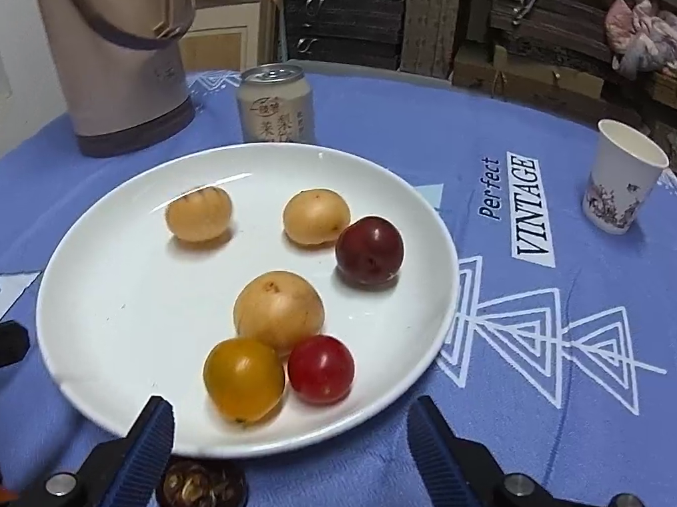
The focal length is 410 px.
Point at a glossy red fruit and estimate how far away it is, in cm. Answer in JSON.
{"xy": [319, 365], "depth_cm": 18.0}
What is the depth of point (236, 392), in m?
0.17
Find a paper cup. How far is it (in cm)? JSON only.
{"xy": [627, 169], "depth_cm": 23.0}
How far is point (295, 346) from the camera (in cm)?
19.6
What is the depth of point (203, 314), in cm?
24.2
